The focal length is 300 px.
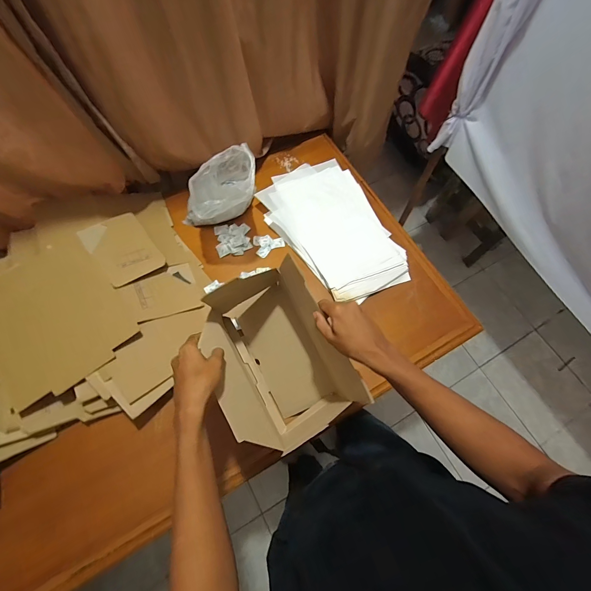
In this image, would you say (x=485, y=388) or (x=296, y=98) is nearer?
(x=296, y=98)

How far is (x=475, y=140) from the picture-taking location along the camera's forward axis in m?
0.912

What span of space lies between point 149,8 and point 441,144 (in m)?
0.855

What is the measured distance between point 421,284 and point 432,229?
1145 millimetres

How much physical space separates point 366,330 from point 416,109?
65.04 inches

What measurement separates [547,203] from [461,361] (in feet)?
2.812

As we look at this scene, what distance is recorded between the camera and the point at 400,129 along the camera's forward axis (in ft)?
5.811

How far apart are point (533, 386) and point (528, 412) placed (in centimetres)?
12.5

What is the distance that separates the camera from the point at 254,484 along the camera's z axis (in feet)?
4.157

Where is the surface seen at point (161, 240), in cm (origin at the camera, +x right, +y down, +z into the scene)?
(-35.6, -14.6, 80.3)

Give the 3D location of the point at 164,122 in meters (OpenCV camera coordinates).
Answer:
(-0.294, -0.386, 0.677)

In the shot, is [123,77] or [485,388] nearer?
[123,77]

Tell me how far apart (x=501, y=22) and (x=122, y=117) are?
2.798 ft

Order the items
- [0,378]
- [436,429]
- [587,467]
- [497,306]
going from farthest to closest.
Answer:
1. [497,306]
2. [587,467]
3. [0,378]
4. [436,429]

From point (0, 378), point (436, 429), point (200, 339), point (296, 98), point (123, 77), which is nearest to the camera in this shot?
point (436, 429)

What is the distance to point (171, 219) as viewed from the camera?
2.774 ft

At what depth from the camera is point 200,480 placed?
0.364 metres

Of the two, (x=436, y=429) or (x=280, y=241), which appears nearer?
(x=436, y=429)

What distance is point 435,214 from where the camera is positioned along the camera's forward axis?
5.639ft

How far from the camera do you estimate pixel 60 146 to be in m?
0.649

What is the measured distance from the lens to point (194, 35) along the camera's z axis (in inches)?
21.66

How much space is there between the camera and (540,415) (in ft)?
4.479

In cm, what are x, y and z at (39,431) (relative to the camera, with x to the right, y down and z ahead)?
(-52.0, 27.7, 61.5)
